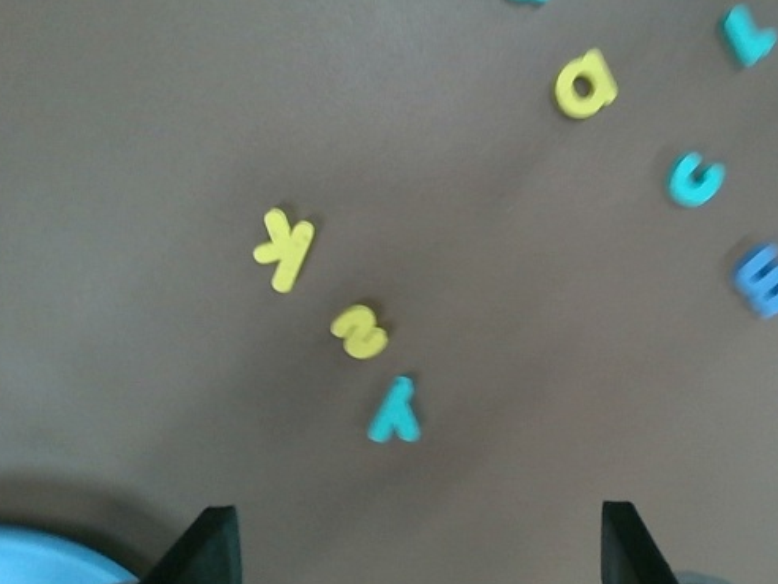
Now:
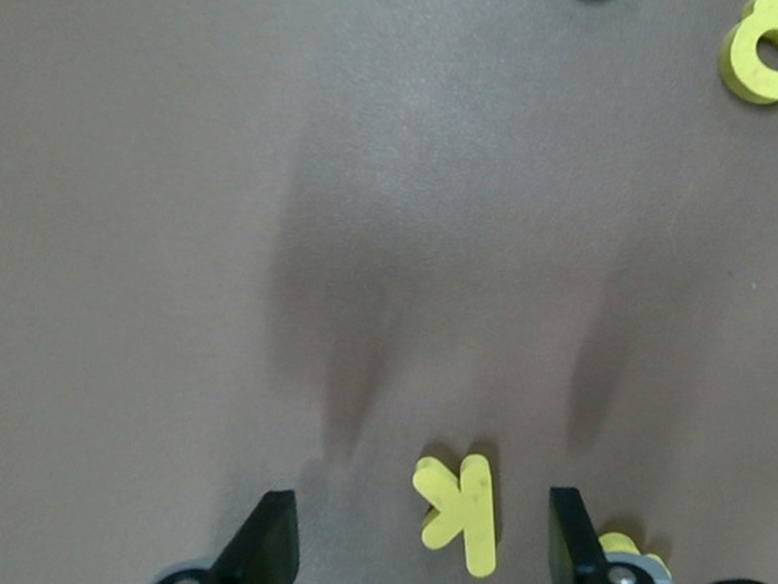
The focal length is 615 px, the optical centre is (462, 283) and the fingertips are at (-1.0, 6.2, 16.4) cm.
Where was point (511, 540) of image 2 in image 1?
[306, 282]
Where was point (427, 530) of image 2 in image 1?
[259, 249]
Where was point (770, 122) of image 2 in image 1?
[564, 126]
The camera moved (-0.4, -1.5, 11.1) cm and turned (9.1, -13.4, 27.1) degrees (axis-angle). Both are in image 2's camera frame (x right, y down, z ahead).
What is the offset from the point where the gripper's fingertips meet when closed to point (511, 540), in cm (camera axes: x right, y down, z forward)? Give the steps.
Match in image 1: (306, 282)
Lens distortion: small
Corrected for the turn = (306, 282) rotated by (-9.1, 13.4, -27.1) degrees = (486, 414)
Shift in y = 414 - 540 = -126 px
Pixels from centre = 414 - 283 = 131 px
Depth = (focal length * move down - pixels from centre * move ahead) / shift = (615 * (-1.5) - 131 * 11.1) / (-126) = (-922.5 - 1454.1) / (-126) = -2376.6 / (-126) = 18.9 cm
Right of the camera = (x - centre x) * depth / focal length = (511 - 462) * 18.9 / 615 = 1.5 cm
Down from the camera = (y - centre y) * depth / focal length = (540 - 283) * 18.9 / 615 = 7.9 cm
Offset = (right, down, depth) - fingertips = (1.5, 7.9, 18.9) - (-1.0, 6.2, 16.4) = (2.5, 1.7, 2.5) cm
Is that point where the fingertips would close? no
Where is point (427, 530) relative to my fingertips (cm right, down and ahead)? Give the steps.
Match in image 1: (259, 249)
Lens distortion: small
Corrected for the turn = (259, 249) rotated by (-9.1, 13.4, -27.1) degrees = (432, 404)
Shift in y = 404 - 530 = -126 px
Pixels from centre = 404 - 283 = 121 px
Depth = (focal length * move down - pixels from centre * move ahead) / shift = (615 * (-1.5) - 121 * 11.1) / (-126) = (-922.5 - 1343.1) / (-126) = -2265.6 / (-126) = 18.0 cm
Right of the camera = (x - centre x) * depth / focal length = (427 - 462) * 18.0 / 615 = -1.0 cm
Down from the camera = (y - centre y) * depth / focal length = (530 - 283) * 18.0 / 615 = 7.2 cm
Offset = (right, down, depth) - fingertips = (-1.0, 7.2, 18.0) - (-1.0, 6.2, 16.4) = (0.0, 1.0, 1.6) cm
Is that point where the fingertips would close? maybe
